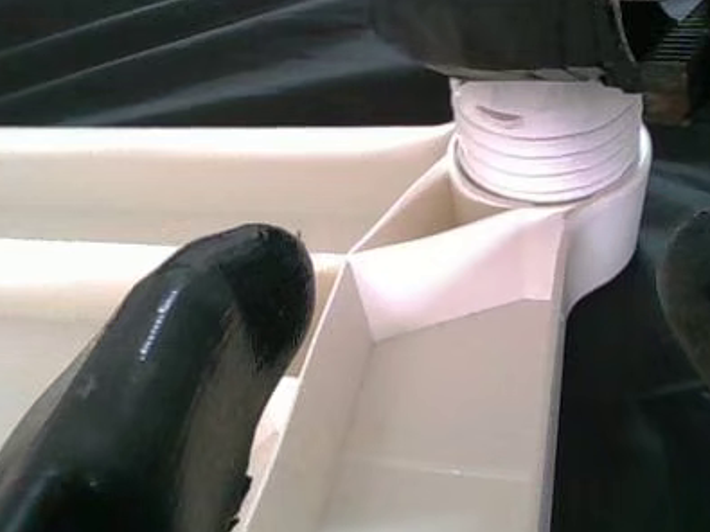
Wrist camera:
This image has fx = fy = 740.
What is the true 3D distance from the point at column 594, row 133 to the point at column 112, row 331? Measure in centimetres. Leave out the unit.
15.6

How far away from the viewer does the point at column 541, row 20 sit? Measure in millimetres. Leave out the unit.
127

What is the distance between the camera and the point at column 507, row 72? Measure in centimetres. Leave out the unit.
14.6

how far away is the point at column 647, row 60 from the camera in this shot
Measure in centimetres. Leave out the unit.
11.7

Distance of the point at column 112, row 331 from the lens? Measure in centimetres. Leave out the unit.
7.3

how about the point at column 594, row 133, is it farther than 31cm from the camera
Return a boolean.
False

